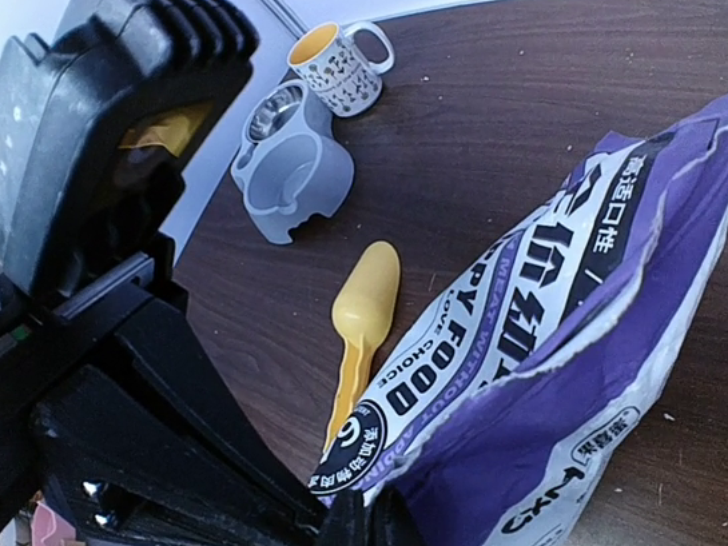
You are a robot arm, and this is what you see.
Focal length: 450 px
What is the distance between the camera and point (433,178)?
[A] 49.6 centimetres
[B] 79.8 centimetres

[A] 49.6 centimetres

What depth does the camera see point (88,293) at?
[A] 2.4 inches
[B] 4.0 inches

[B] 4.0 inches

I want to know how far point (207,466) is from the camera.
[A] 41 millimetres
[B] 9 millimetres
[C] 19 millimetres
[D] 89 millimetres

[D] 89 millimetres

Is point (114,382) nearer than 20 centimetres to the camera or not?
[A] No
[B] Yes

[B] Yes

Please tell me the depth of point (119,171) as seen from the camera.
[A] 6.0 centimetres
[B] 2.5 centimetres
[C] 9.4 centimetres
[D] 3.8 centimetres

[A] 6.0 centimetres

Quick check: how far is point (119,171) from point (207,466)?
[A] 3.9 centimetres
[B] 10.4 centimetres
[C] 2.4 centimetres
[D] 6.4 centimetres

[D] 6.4 centimetres

